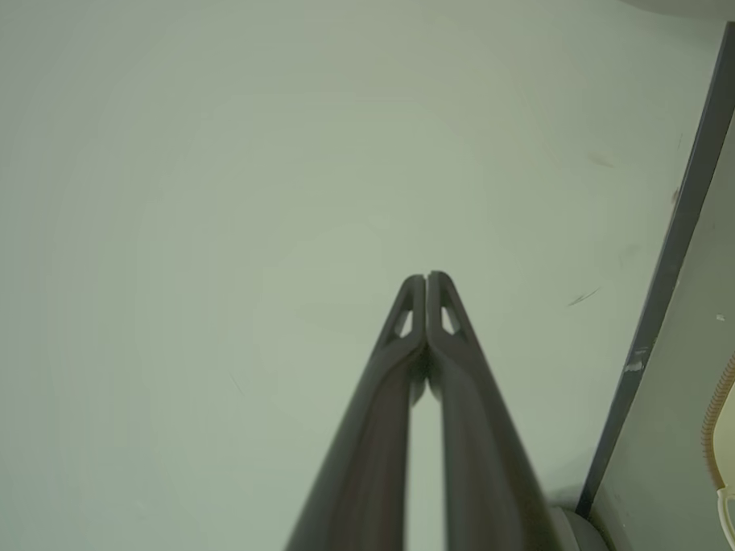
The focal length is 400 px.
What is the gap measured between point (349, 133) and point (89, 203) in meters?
0.331

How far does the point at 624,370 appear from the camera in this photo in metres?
0.622

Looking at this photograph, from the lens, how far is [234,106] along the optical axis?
1.641ft

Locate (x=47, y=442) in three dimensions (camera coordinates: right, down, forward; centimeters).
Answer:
(-48.4, 25.2, 61.7)

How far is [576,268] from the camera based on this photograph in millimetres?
578

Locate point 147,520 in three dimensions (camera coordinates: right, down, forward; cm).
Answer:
(-37.2, 41.6, 67.0)

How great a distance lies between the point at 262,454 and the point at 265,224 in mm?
372

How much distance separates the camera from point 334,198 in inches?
21.23

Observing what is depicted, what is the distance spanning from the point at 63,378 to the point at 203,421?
199mm

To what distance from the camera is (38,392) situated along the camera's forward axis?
0.595 meters

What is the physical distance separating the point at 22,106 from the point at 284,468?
23.45 inches

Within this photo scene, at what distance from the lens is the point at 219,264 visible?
0.552 meters

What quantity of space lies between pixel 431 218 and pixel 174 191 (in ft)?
1.079

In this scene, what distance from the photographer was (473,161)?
1.749ft

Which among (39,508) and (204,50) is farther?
(39,508)

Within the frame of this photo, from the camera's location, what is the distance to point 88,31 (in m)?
0.471

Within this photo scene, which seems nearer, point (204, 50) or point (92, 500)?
point (204, 50)

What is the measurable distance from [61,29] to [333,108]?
0.302m

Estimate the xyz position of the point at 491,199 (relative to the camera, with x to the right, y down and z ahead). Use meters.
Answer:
(0.173, -0.106, 0.548)

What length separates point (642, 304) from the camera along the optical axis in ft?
1.955
